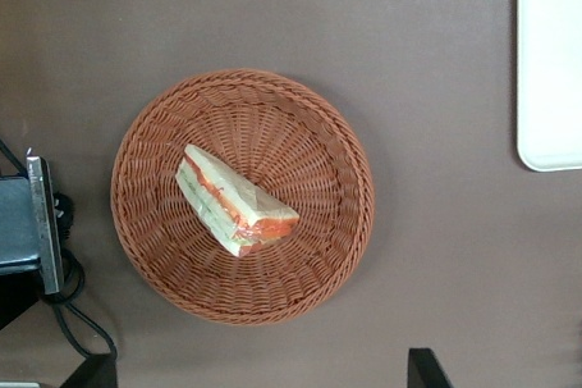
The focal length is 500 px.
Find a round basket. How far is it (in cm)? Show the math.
Position in the image: (302, 127)
Opposite edges: (110, 197), (374, 197)
Size in pixels = 374 - 110 = 264 px
Real size ≈ 29.3 cm
Distance from the camera = focal length · real size / size in pixels = 500 · 29.3 / 264 = 55.5 cm
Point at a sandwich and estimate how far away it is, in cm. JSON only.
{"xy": [233, 202], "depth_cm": 49.8}
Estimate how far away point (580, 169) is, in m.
0.607
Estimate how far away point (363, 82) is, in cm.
58.1
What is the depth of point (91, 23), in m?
0.562
